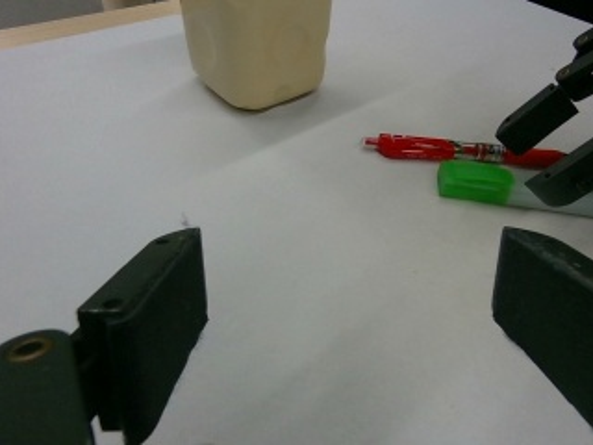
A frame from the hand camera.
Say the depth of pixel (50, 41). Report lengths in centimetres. 35.8cm.
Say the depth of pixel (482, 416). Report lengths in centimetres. 15.4cm.
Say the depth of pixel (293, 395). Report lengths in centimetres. 15.8cm.
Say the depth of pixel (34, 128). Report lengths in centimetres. 27.1cm.
